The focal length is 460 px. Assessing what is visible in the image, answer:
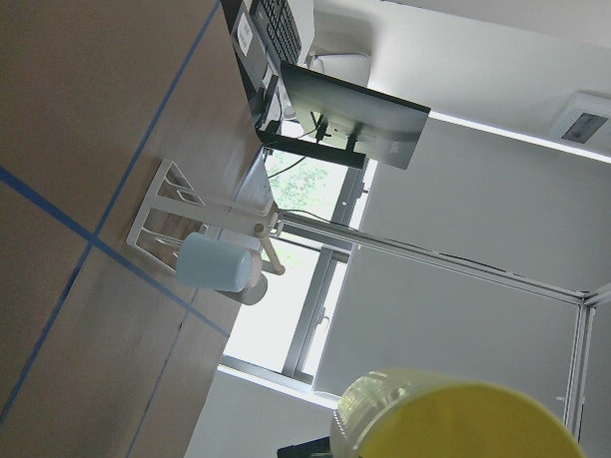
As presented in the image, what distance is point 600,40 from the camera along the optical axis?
1.97 meters

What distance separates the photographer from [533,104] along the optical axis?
2455mm

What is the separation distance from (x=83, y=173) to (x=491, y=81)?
2.35m

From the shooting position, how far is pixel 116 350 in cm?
68.2

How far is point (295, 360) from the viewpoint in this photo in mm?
2599

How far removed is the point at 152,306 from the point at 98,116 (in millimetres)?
361

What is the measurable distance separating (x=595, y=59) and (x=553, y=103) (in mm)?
358

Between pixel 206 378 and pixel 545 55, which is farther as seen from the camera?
pixel 545 55

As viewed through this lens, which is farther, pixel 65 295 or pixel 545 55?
pixel 545 55

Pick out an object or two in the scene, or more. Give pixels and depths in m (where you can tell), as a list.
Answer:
- dark monitor (353,117): 1.061 m
- window (283,330)

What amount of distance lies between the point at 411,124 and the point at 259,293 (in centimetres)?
50.4

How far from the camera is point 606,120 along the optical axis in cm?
227.2

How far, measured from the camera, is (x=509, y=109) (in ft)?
8.37

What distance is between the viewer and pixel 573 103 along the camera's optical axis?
88.58 inches

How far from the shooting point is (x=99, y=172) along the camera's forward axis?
52.7cm

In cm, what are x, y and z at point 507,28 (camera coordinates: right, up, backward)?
(88.9, 88.3, -204.7)

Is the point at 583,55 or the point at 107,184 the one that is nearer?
the point at 107,184

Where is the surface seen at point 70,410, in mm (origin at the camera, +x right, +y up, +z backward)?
(-308, -238, -604)
